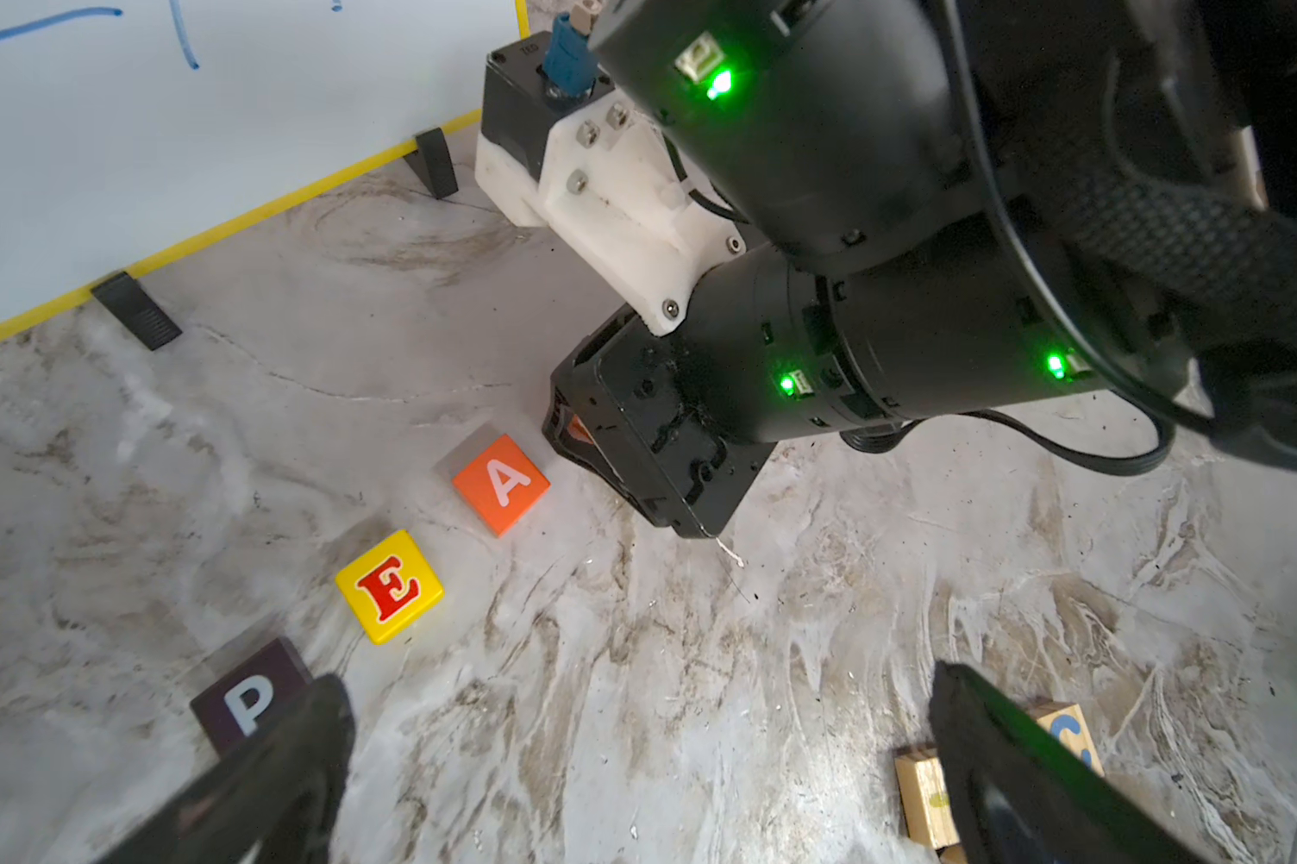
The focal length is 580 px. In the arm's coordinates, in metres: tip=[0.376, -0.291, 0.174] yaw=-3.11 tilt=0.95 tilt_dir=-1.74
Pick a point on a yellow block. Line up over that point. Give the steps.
Yellow block: pixel (924, 793)
Going straight down, the gripper lands at: (542, 682)
Offset right in the image ≈ 0.164 m
Offset up in the image ≈ -0.040 m
Image right, in the arm's axes = (cos(yaw), sin(yaw)) = (cos(-3.11), sin(-3.11)) = (-1.000, -0.032)
Image up, in the arm's axes = (-sin(yaw), cos(yaw)) = (0.032, -1.000)
Move = offset right × image right + offset up × image up = 0.164 × (-1.000, -0.032) + (-0.040) × (0.032, -1.000) = (-0.165, 0.035) m
New position = tip + move = (0.376, -0.291) + (-0.165, 0.035) = (0.211, -0.256) m
Length of the move = √((-0.165)² + 0.035²) = 0.169 m
Already lined up (within 0.02 m)? 0.169 ≥ 0.02, so no
